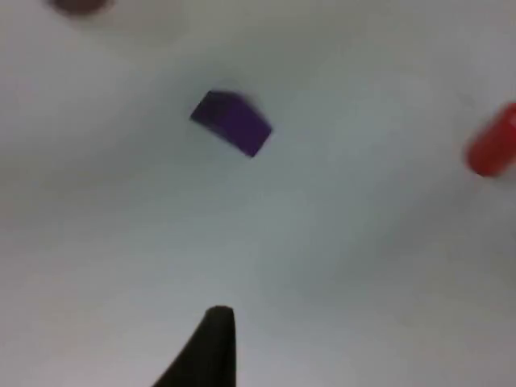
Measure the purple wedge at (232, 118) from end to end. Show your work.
Physical span ~ 5.8 cm
Edge pixels: (202, 98), (266, 140)
Apparent span = sqrt((266 - 202)**2 + (140 - 98)**2) = 77 px
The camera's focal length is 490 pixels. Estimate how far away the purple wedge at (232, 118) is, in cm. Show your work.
Distance = focal length * physical span / apparent span = 490 * 5.8 / 77 = 36.9 cm
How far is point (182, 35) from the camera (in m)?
0.389
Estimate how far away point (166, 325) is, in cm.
32.9
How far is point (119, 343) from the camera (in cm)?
32.9
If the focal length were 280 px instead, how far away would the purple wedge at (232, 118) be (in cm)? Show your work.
Distance = focal length * physical span / apparent span = 280 * 5.8 / 77 = 21.1 cm
